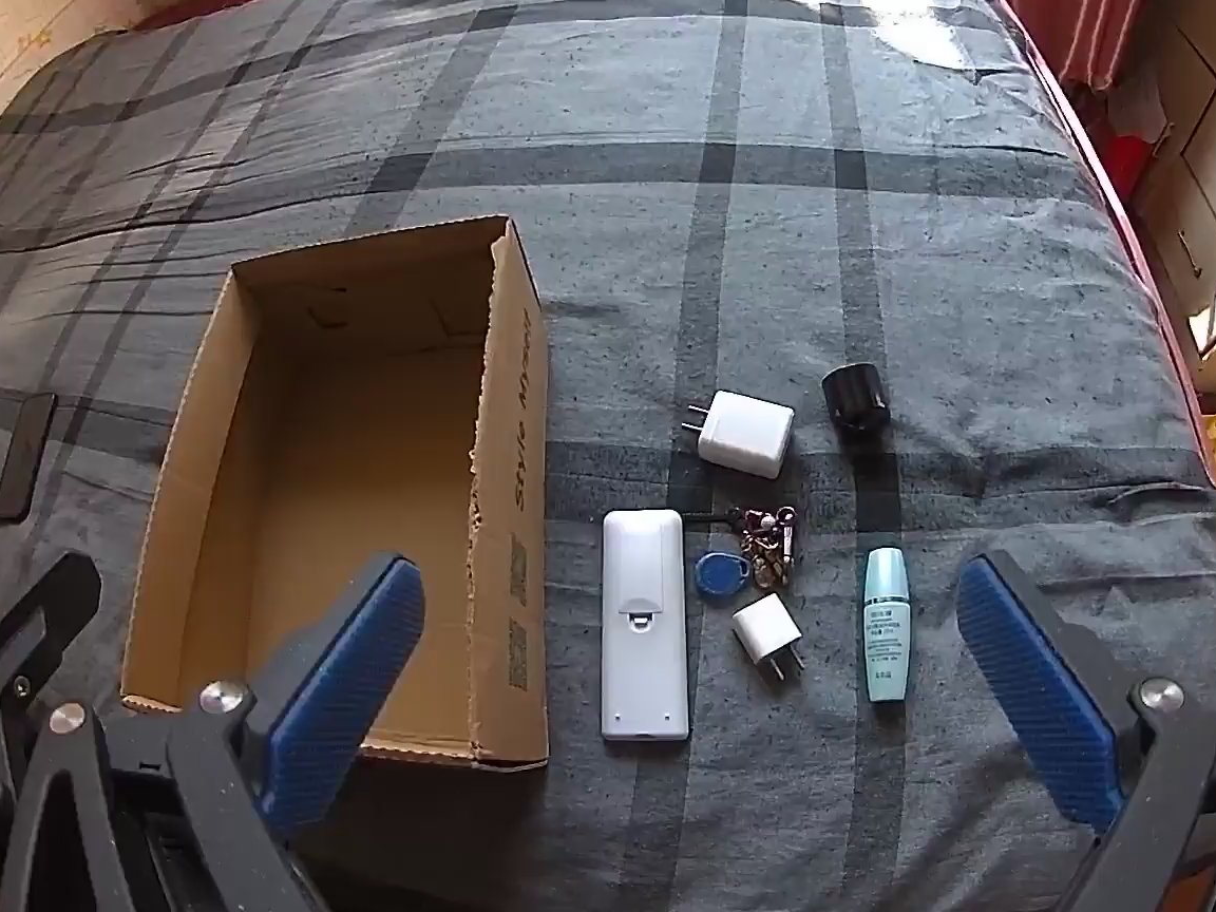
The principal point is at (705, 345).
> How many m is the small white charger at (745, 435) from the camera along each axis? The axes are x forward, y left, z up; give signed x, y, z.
0.385, -0.030, -0.039
